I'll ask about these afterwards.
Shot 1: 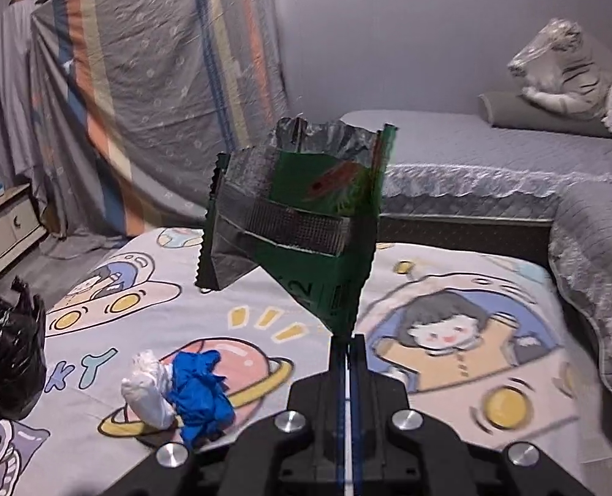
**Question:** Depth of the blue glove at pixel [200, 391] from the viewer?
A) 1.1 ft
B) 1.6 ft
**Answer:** A

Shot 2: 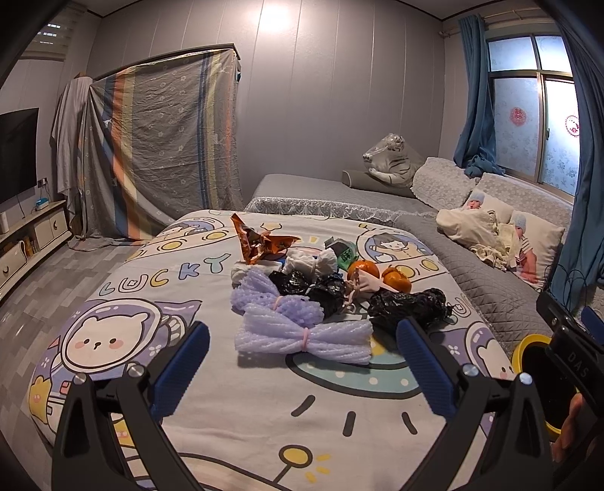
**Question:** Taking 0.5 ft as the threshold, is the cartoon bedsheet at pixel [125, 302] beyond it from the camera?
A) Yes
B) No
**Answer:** A

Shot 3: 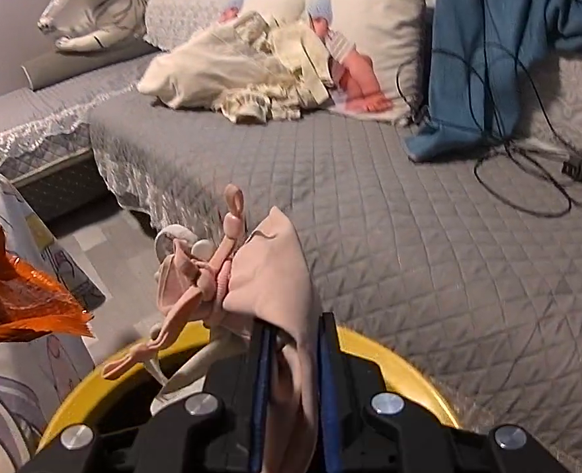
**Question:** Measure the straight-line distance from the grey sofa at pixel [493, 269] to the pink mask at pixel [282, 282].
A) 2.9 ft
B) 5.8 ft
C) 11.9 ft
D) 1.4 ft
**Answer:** D

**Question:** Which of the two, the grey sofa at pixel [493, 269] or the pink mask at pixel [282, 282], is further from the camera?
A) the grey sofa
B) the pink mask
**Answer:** A

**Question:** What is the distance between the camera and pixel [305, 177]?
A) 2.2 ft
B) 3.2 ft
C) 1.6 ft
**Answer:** A

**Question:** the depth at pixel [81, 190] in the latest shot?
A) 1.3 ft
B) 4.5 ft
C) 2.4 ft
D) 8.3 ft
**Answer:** B

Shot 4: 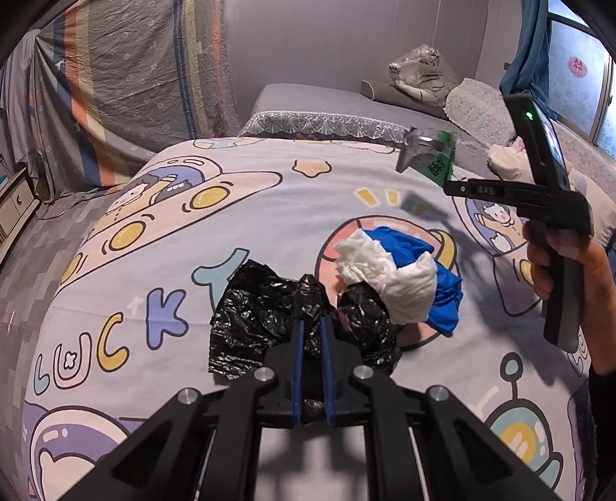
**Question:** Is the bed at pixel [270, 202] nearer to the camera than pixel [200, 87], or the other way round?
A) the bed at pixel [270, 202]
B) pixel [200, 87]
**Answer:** A

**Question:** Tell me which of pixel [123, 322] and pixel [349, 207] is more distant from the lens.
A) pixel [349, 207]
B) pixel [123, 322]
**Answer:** A

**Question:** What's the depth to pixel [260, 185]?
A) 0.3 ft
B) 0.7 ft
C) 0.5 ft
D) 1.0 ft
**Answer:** D

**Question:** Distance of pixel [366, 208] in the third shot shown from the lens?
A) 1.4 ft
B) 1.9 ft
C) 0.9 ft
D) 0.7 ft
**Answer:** B

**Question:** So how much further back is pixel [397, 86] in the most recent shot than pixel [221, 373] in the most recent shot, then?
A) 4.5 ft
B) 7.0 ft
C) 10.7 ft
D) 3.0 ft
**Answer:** A

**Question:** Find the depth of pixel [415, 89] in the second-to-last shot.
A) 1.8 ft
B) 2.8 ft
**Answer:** B

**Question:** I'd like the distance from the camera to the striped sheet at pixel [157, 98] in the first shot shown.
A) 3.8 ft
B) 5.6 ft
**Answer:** B

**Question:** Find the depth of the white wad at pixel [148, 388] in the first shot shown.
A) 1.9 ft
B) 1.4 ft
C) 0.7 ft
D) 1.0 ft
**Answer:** D

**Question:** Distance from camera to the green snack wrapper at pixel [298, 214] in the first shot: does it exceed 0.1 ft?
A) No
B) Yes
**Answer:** B

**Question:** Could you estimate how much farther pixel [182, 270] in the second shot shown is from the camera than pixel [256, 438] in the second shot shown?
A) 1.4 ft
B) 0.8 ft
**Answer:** B

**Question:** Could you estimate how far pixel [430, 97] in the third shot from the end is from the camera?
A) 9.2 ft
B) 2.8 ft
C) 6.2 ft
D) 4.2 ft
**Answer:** C

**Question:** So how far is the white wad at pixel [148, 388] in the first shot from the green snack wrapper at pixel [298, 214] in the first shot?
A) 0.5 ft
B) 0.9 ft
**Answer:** B

